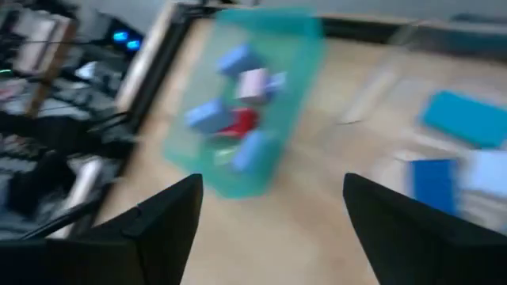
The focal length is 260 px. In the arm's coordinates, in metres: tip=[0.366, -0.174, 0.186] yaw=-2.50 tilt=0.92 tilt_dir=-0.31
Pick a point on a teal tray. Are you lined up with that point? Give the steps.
Teal tray: at (297, 63)
Where the gripper would land, going straight down: (381, 213)
Offset right in the image ≈ -0.057 m
Offset up in the image ≈ 0.174 m
Image right, in the arm's axes = (cos(yaw), sin(yaw)) = (cos(-2.50), sin(-2.50)) = (-0.801, -0.598)
Image up, in the arm's axes = (-sin(yaw), cos(yaw)) = (0.598, -0.801)
Move = offset right * image right + offset up * image up = -0.057 * (-0.801, -0.598) + 0.174 * (0.598, -0.801) = (0.150, -0.105) m
Goal = tip + move = (0.366, -0.174) + (0.150, -0.105) = (0.516, -0.279) m
Distance to move = sqrt(0.150^2 + (-0.105)^2) = 0.183 m
Lined up (within 0.02 m)? 0.183 >= 0.02, so no
